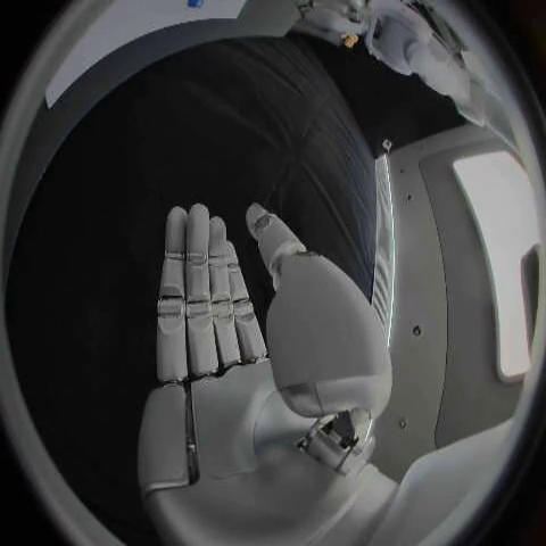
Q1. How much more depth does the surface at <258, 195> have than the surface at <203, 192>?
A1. Approximately 123 mm.

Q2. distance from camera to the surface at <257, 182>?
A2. Approximately 589 mm.

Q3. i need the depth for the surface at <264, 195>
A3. Approximately 604 mm.

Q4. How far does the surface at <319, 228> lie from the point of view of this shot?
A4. Approximately 764 mm.

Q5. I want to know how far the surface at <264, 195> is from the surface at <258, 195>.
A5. Approximately 27 mm.

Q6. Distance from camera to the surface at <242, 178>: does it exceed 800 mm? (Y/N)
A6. N.

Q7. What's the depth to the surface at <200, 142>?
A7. Approximately 461 mm.

